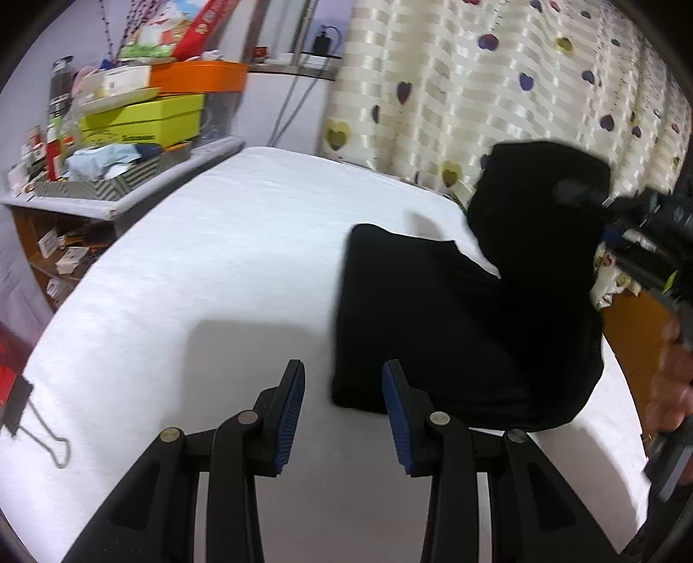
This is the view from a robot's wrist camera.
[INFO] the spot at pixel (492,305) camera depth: 243 mm
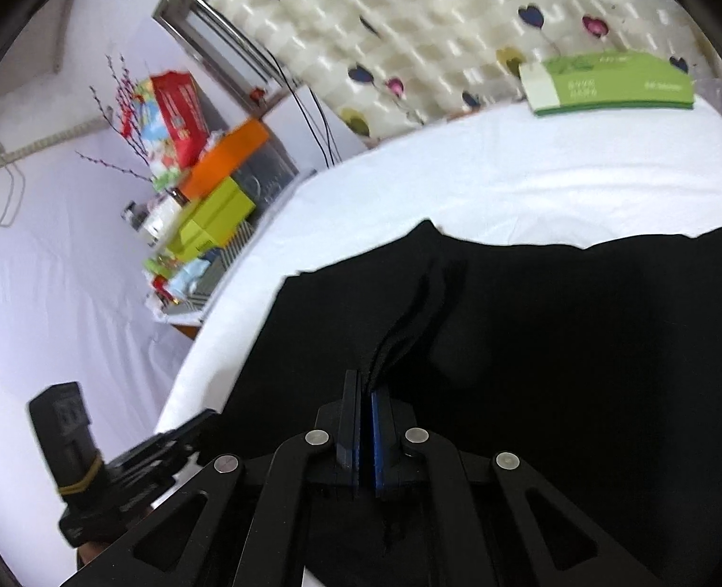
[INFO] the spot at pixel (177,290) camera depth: 534 mm
